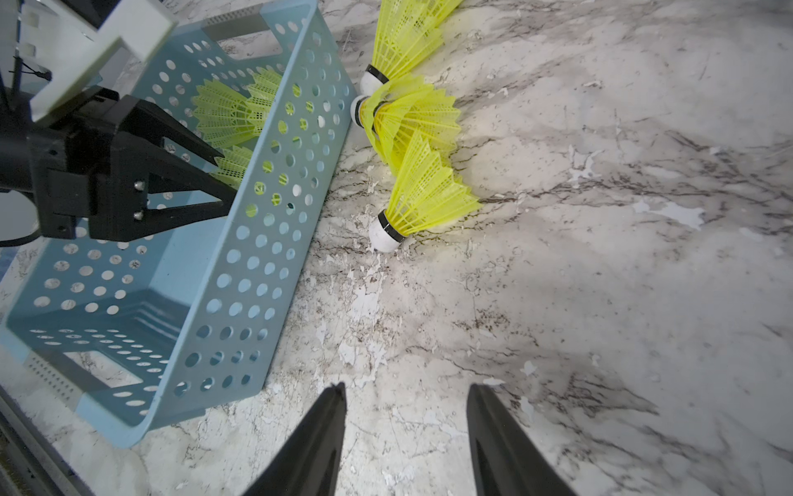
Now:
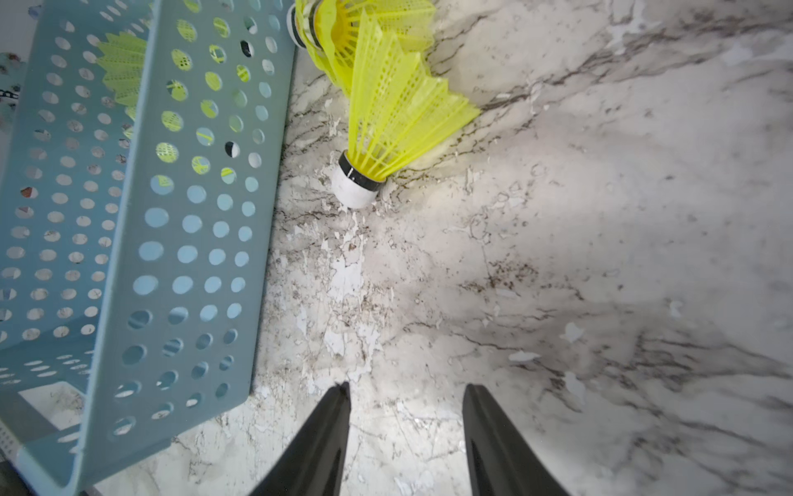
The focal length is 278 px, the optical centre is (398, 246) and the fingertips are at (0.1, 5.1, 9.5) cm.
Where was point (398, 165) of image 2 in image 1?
[421, 228]
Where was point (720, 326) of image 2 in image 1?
[621, 375]
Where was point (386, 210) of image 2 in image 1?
[405, 257]
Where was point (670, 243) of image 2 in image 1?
[595, 316]
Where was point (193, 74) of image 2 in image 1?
[287, 137]
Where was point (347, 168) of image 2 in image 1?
[385, 223]
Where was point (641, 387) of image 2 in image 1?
[569, 412]
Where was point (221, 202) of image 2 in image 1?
[282, 228]
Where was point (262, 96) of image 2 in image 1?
[323, 154]
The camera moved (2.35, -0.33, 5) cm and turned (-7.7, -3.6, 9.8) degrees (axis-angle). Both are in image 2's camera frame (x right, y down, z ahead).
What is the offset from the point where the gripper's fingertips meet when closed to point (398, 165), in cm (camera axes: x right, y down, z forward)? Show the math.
Match in image 1: (421, 228)
Lens distortion: small
Corrected for the turn = (421, 228) rotated by (7.7, 3.6, -9.8) degrees = (433, 185)
Disparity in x = 433 - 398 = 35 px
Pixels from centre = 433 - 398 = 35 px
Depth = (focal length × move right - pixels from centre × move ahead) / disparity = (278 × 2.35 - 35 × 5) / 35 = (653.3 - 175) / 35 = 478.3 / 35 = 13.7 cm
Right of the camera ≈ 0.0 cm
Down from the camera ≈ -3.7 cm
Offset = (right, down, depth) - fingertips = (0.0, -3.7, 13.7) - (0.1, 5.1, 9.5) = (-0.1, -8.8, 4.2) cm
Is that point where the fingertips would close? no
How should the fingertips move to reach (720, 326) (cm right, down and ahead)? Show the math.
Match in image 1: (621, 375)
Lens distortion: small
Corrected for the turn = (621, 375) rotated by (7.7, 3.6, -9.8) degrees = (657, 297)
Disparity in x = 657 - 720 = -63 px
Pixels from centre = 657 - 398 = 259 px
Depth = (focal length × move right - pixels from centre × move ahead) / disparity = (278 × 2.35 - 259 × 5) / (-63) = (653.3 - 1295) / (-63) = -641.7 / (-63) = 10.2 cm
Right of the camera ≈ 11.9 cm
Down from the camera ≈ 2.8 cm
Offset = (right, down, depth) - fingertips = (11.9, 2.8, 10.2) - (0.1, 5.1, 9.5) = (11.8, -2.3, 0.7) cm
Is that point where the fingertips would close? no
